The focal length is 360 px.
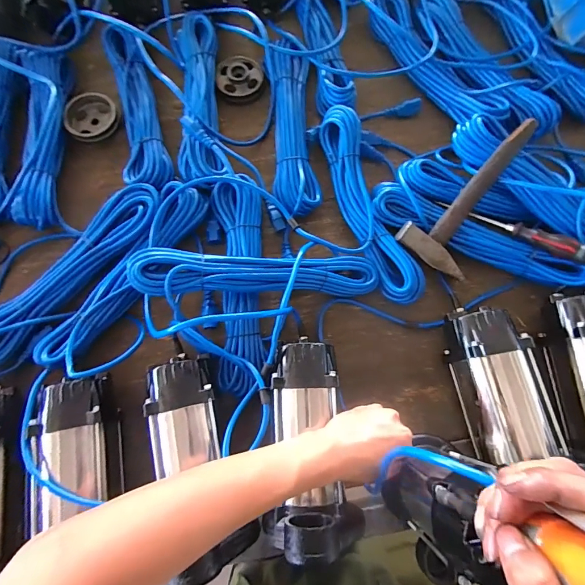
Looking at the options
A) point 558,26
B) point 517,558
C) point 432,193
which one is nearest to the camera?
point 517,558

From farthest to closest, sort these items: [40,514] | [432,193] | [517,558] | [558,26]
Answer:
[558,26] → [432,193] → [40,514] → [517,558]

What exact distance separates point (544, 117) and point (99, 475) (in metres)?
0.866

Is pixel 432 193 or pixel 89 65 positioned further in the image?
pixel 89 65

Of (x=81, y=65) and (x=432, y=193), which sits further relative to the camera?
(x=81, y=65)

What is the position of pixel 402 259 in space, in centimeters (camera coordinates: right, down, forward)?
(16.7, -5.0, 54.8)

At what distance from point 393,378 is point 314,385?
159mm

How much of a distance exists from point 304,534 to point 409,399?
0.257m

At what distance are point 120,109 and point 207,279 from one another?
1.309ft

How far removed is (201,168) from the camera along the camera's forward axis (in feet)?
1.928

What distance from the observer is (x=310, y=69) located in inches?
26.71

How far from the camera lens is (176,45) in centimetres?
68.9

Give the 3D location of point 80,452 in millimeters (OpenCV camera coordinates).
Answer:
(-266, 202, 454)

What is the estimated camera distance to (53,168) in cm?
61.7

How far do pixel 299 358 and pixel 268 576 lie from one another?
27.2cm

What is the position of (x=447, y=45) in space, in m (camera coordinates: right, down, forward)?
(0.293, -0.468, 0.684)

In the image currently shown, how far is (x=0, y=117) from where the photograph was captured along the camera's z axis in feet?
2.091

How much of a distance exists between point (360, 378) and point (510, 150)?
1.308ft

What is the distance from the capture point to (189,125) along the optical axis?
0.578 meters

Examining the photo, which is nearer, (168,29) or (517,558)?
(517,558)

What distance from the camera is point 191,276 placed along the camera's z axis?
48.7cm

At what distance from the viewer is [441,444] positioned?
497 millimetres

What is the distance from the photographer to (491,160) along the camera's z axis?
0.527 metres
